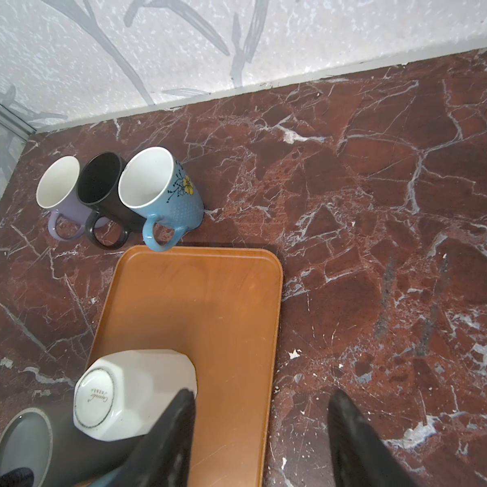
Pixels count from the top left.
1. Suppose a coordinate system puts the black mug at <98, 179> at a higher x than the plain blue mug at <174, 195>. Toward which image side, right or left, does x increase?
Left
2. Would the NumPy slice img[:, img.shape[1] // 2:] include the black mug at <98, 179>?
No
